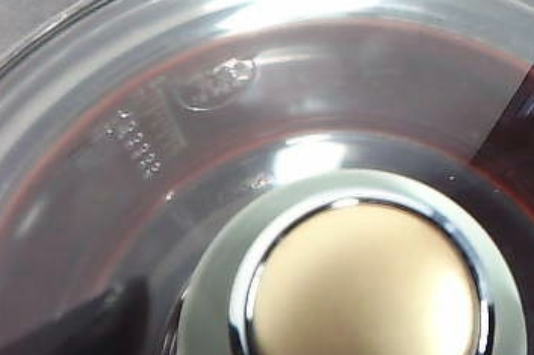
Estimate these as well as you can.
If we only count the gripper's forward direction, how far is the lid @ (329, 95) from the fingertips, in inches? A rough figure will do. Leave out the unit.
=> 4
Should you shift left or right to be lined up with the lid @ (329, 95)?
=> left
